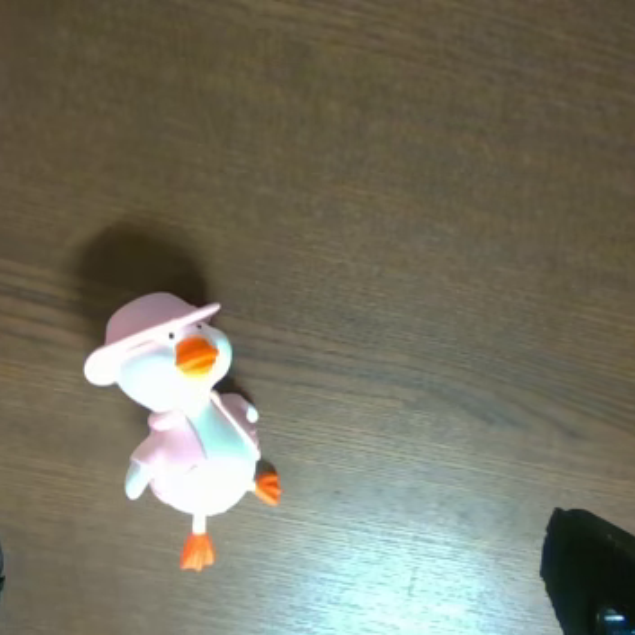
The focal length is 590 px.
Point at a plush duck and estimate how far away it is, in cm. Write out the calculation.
Location: (162, 357)
Edges: (139, 299), (213, 515)
Size in pixels = sqrt((213 - 139)^2 + (515 - 299)^2) = 228 px
True size: about 10.3 cm
Depth = focal length * true size / size in pixels = 590 * 10.3 / 228 = 26.7 cm
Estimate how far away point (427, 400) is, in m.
0.312
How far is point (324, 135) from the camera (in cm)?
29.1
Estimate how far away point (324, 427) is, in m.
0.310
